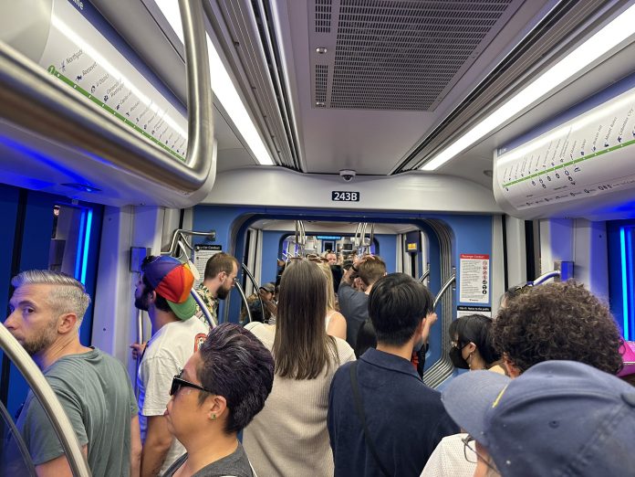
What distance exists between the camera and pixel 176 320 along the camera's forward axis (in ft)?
6.87

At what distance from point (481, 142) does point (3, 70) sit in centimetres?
308

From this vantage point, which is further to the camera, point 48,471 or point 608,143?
point 608,143

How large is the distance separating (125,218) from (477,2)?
2.64 m

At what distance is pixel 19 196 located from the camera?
214 centimetres

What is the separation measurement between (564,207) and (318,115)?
164 cm

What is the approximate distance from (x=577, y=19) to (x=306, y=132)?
180 cm

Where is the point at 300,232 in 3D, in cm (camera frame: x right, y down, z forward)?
(-32, -11, 757)

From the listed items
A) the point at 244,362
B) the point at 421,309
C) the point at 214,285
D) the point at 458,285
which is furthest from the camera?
the point at 458,285

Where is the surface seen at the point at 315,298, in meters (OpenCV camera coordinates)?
(-0.01, 0.26, 1.78)

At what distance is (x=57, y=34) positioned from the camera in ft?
3.76

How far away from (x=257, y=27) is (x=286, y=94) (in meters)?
0.68

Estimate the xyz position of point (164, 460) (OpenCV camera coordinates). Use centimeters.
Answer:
(-66, 95, 174)

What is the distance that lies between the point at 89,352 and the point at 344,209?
3082mm

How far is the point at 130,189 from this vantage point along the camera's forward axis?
2279mm

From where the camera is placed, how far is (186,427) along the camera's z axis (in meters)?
1.15

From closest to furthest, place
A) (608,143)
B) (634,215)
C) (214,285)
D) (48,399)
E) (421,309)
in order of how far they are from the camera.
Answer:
(48,399), (421,309), (608,143), (634,215), (214,285)

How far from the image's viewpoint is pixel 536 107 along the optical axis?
7.40 ft

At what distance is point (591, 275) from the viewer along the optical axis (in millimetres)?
2887

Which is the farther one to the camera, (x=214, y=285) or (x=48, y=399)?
(x=214, y=285)

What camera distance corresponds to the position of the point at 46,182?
199 centimetres

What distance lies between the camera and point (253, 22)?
154 centimetres

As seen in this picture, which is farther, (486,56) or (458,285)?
(458,285)
